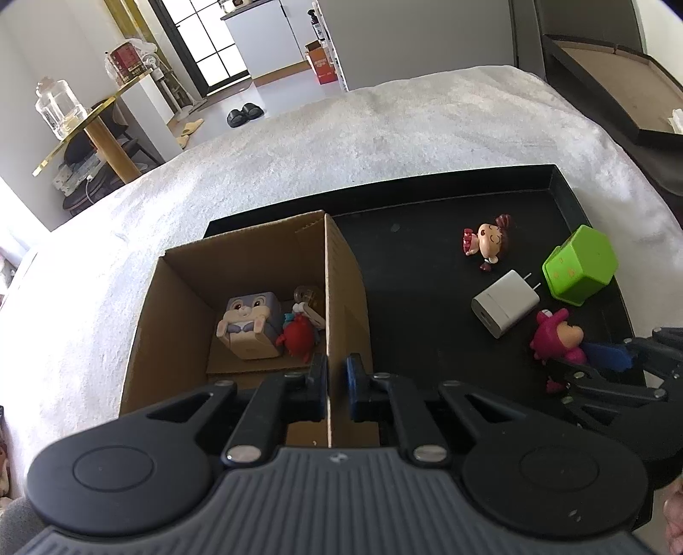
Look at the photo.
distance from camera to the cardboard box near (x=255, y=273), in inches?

9.7 inches.

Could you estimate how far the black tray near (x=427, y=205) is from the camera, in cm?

30.7 centimeters.

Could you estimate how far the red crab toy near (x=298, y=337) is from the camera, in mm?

229 millimeters.

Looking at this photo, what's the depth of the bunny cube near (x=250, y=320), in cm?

23.0 centimeters.

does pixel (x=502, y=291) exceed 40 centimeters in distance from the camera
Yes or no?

No.

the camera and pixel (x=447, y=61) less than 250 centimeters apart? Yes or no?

Yes.

